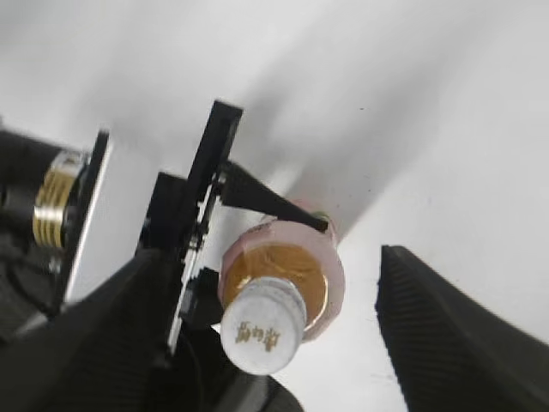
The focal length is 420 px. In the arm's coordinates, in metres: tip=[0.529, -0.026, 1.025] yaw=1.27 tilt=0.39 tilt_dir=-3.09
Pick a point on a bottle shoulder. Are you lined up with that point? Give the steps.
Bottle shoulder: at (292, 269)
Spot straight below the gripper: (293, 232)
Error right in the image ~ 0.000 m
Error up in the image ~ -0.015 m
Image right, in the arm's axes = (cos(yaw), sin(yaw)) = (cos(1.27), sin(1.27)) = (0.296, 0.955)
Image up, in the arm's axes = (-sin(yaw), cos(yaw)) = (-0.955, 0.296)
Move = error right * image right + error up * image up = 0.000 * (0.296, 0.955) + (-0.015) * (-0.955, 0.296) = (0.014, -0.004) m
Target = tip + move = (0.529, -0.026) + (0.014, -0.004) = (0.543, -0.030) m
Length of the move = sqrt(0.014**2 + (-0.004)**2) = 0.015 m
Lined up (within 0.02 m)? 0.015 < 0.02, so yes
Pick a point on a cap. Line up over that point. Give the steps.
Cap: at (262, 332)
Spot straight below the gripper: (293, 232)
Error right in the image ~ -0.008 m
Error up in the image ~ -0.026 m
Image right, in the arm's axes = (cos(yaw), sin(yaw)) = (cos(1.27), sin(1.27)) = (0.296, 0.955)
Image up, in the arm's axes = (-sin(yaw), cos(yaw)) = (-0.955, 0.296)
Move = error right * image right + error up * image up = -0.008 * (0.296, 0.955) + (-0.026) * (-0.955, 0.296) = (0.022, -0.015) m
Target = tip + move = (0.529, -0.026) + (0.022, -0.015) = (0.551, -0.041) m
Length of the move = sqrt(0.022**2 + (-0.015)**2) = 0.027 m
Lined up already (within 0.02 m)? 0.027 >= 0.02, so no
